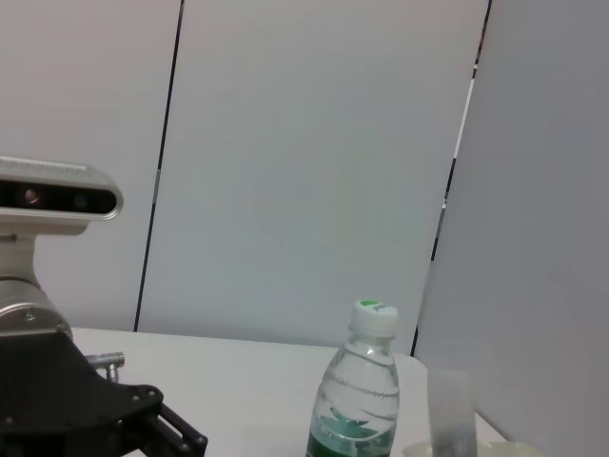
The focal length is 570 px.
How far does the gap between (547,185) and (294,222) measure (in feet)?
1.083

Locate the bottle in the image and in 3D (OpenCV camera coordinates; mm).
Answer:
(362, 390), at (35, 109, 393)

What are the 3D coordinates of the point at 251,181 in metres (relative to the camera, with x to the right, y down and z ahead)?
(-0.081, -0.067, 0.783)

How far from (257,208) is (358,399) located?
438mm

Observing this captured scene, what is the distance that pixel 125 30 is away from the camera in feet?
2.342

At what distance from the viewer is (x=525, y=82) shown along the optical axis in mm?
705

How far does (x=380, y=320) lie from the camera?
390mm

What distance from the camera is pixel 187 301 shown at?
2.623 feet

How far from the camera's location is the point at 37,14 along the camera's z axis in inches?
27.11

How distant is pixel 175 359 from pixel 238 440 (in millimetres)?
184

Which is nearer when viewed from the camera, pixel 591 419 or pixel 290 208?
pixel 591 419

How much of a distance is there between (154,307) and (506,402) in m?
0.465

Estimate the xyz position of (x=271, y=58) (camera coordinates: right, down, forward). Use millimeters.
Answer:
(-52, -225, 756)

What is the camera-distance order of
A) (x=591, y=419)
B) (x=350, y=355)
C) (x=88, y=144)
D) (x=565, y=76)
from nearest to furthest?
(x=350, y=355), (x=591, y=419), (x=565, y=76), (x=88, y=144)

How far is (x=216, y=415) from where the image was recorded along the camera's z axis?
580 millimetres

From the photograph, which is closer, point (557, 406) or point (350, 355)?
point (350, 355)

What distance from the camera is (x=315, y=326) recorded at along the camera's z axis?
0.843 meters

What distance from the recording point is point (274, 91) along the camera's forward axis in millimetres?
765
